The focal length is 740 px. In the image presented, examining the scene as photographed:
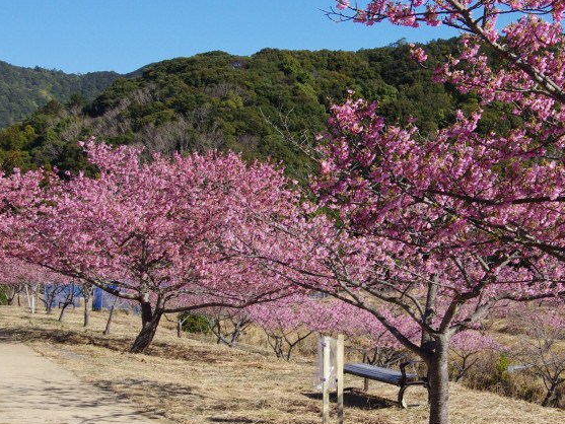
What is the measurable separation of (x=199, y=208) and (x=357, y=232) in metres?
12.2

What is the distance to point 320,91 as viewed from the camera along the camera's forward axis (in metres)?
41.8

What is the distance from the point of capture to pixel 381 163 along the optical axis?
5.22 meters

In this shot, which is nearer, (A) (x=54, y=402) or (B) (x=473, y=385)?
(A) (x=54, y=402)

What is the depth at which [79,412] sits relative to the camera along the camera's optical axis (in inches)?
393

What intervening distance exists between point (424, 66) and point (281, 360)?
12679 millimetres

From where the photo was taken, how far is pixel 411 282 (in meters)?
8.91

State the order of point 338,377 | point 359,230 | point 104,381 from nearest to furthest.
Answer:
point 359,230 → point 338,377 → point 104,381

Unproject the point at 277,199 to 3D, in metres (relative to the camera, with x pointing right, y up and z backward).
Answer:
(-0.08, 0.27, -17.09)

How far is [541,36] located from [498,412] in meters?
7.25

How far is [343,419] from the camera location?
29.1 ft

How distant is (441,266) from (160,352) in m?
12.0

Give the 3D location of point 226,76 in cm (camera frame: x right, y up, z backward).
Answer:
(-370, 943, -5430)

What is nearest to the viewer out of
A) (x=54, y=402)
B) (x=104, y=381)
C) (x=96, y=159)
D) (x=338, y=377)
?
(x=338, y=377)

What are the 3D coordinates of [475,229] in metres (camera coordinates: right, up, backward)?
(1.32, -0.12, -4.95)

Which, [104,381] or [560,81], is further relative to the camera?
[104,381]

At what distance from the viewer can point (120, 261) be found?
18216mm

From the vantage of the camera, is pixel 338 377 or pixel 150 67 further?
pixel 150 67

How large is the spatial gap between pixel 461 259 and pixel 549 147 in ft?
10.8

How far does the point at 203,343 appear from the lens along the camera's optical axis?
21.9 metres

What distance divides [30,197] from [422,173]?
1877cm

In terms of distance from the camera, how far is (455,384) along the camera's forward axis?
14648mm

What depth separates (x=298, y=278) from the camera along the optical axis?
1075 centimetres
